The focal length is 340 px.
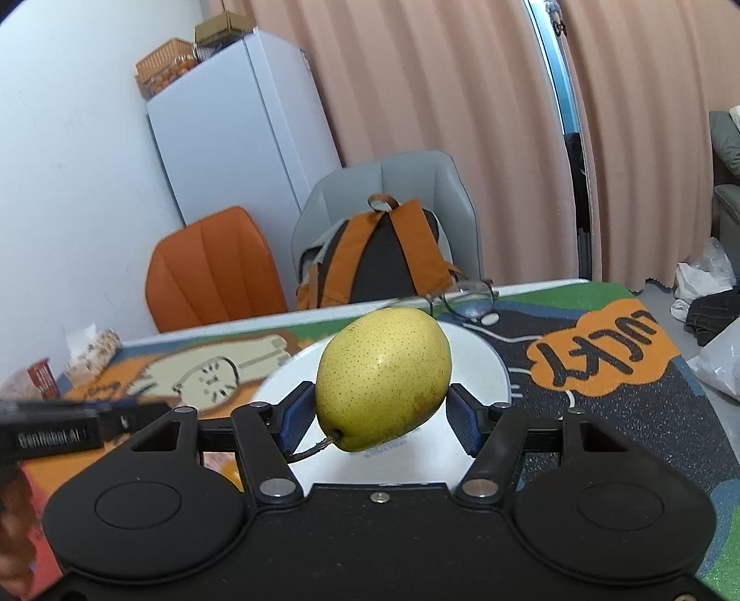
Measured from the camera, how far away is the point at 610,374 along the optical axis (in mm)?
233

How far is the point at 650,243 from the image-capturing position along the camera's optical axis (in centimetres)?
124.7

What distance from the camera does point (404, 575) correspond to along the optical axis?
37mm

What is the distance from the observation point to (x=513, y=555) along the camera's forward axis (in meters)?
0.039

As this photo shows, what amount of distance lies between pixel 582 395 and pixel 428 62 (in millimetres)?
1376

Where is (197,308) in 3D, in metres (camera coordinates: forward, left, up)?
(1.046, 0.615, -0.007)

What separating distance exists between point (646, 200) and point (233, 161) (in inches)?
66.73

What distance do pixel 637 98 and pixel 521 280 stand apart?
1032 mm

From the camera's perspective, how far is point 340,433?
0.118 metres

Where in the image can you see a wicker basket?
[165,57]

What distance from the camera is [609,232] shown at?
127.7cm

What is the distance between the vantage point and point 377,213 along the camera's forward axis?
74.5cm

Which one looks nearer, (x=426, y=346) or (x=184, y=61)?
(x=426, y=346)

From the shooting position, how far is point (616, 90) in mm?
959

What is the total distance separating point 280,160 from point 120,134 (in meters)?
0.637

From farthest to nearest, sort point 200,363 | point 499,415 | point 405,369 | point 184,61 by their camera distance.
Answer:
point 184,61
point 200,363
point 405,369
point 499,415

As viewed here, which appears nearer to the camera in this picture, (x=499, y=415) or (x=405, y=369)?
(x=499, y=415)

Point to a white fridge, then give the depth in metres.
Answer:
[239, 134], 0.947 metres

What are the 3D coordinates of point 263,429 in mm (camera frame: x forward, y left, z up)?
(80, 30, -32)
